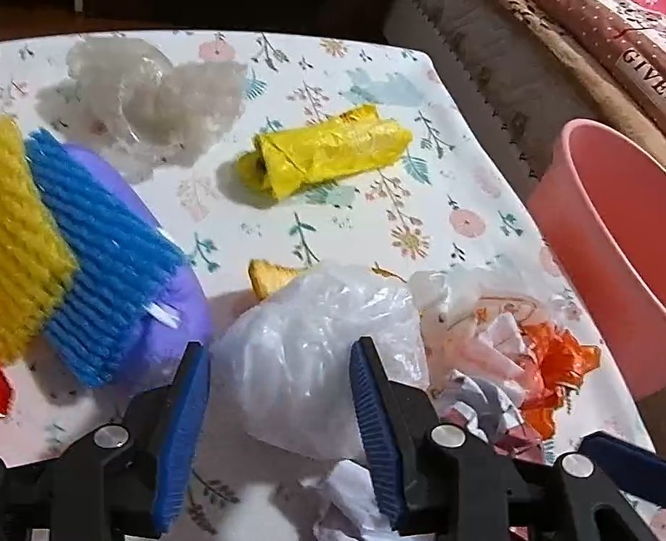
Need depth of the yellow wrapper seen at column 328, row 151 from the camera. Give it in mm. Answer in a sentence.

From where the picture was taken, the yellow wrapper seen at column 328, row 151 is about 205 mm away.

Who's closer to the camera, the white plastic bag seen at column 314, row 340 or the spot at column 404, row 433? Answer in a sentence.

Checking the white plastic bag seen at column 314, row 340 against the spot at column 404, row 433, the one with less depth is the spot at column 404, row 433.

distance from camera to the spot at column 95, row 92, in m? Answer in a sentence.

The depth of the spot at column 95, row 92 is 0.175 m.

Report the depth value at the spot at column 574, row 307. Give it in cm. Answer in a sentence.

Measured from the camera, the spot at column 574, row 307 is 22.0 cm away.

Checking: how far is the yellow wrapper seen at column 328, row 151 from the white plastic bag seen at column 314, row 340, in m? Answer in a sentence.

From the yellow wrapper seen at column 328, row 151 to the white plastic bag seen at column 314, row 340 it is 0.114 m.

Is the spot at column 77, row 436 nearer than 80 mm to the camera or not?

No.

